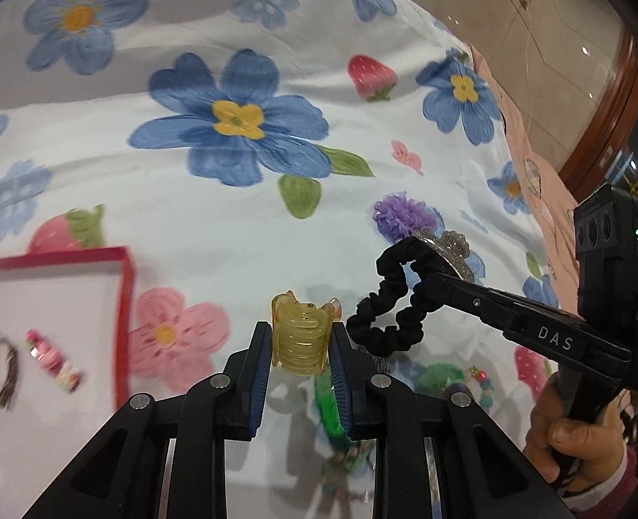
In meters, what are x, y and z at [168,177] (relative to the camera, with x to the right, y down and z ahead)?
(-0.149, -0.083, 0.229)

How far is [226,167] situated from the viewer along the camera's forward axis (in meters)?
0.27

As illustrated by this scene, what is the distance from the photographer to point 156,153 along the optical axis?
0.24 meters

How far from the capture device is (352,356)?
3.73 inches

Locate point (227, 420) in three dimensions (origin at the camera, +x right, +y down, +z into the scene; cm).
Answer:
(-2.6, 4.6, 6.5)

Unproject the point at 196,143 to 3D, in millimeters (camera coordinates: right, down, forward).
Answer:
(-141, -136, 270)

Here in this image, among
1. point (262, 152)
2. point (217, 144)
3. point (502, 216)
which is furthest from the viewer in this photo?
point (502, 216)

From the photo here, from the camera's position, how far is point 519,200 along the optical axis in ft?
1.56

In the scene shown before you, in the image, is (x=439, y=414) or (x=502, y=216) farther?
(x=502, y=216)

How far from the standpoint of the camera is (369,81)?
0.42 meters

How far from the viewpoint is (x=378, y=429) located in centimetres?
6.7

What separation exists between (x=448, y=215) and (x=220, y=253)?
34.8 cm

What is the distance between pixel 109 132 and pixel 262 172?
0.20 m

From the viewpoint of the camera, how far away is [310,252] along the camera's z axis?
0.24m

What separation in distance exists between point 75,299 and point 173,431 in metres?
0.17

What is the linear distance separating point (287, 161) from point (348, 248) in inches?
5.47

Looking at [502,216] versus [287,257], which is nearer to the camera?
[287,257]

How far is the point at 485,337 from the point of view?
258 mm

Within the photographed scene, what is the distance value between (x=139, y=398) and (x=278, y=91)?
1.432ft

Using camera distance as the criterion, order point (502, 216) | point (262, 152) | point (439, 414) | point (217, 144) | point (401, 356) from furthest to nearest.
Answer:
point (502, 216)
point (262, 152)
point (217, 144)
point (401, 356)
point (439, 414)

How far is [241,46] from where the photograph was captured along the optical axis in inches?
11.55

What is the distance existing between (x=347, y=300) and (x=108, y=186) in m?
0.25

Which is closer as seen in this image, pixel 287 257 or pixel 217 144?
pixel 287 257
